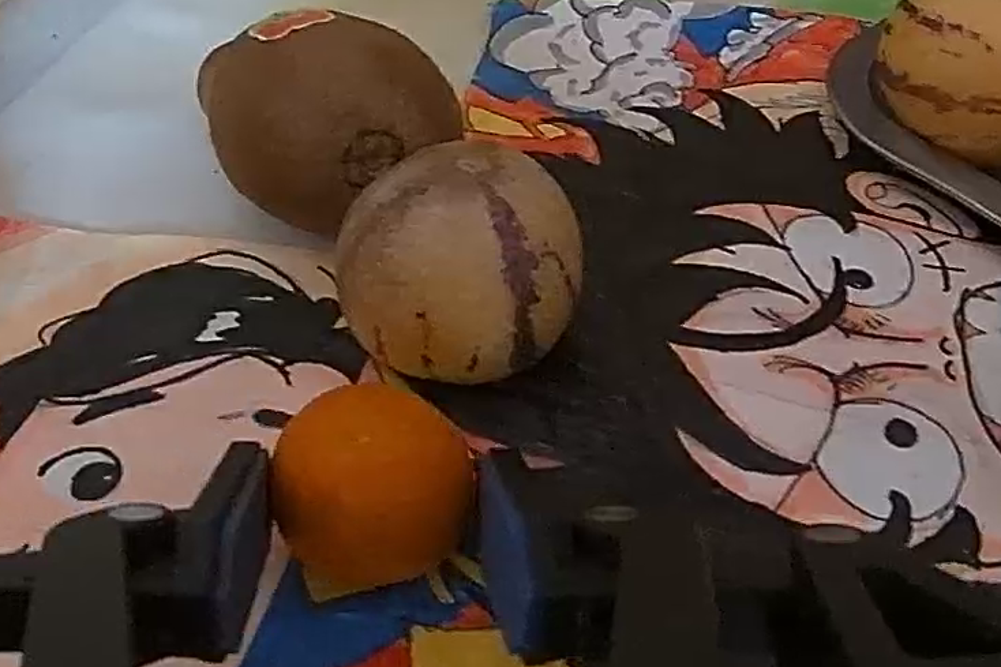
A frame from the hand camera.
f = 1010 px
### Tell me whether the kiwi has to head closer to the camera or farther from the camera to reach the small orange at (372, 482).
closer

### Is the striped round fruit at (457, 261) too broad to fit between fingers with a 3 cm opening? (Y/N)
Y

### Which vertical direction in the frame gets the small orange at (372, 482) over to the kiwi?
up

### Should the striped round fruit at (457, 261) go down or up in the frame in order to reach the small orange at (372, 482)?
down

